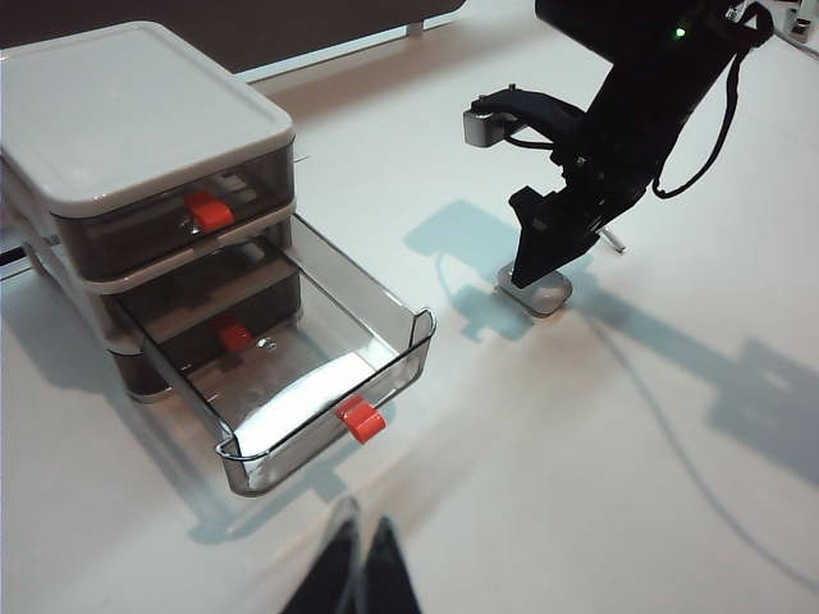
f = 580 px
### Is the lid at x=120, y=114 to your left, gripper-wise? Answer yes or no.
Yes.

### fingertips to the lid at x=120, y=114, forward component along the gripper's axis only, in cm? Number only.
25.7

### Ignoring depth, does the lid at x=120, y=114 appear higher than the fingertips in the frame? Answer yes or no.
Yes.

